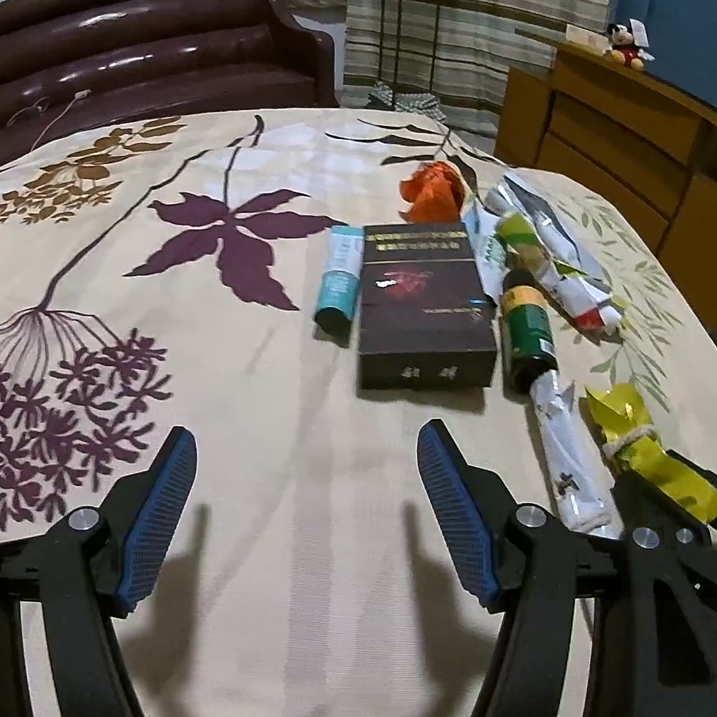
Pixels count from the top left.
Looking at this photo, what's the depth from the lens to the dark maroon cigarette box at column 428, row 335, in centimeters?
Close to 16.4cm.

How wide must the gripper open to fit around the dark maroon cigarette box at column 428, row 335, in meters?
About 0.058m across.

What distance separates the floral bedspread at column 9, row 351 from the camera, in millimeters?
Roughly 183mm.

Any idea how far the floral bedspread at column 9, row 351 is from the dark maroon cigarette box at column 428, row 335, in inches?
It comes to 8.1in.

